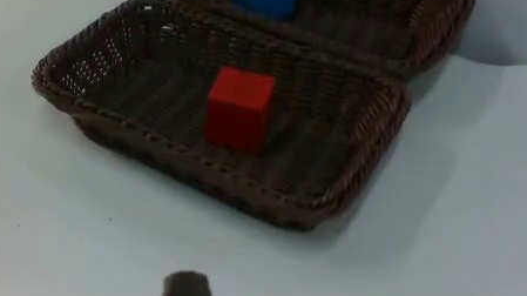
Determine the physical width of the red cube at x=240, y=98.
Approx. 2 in
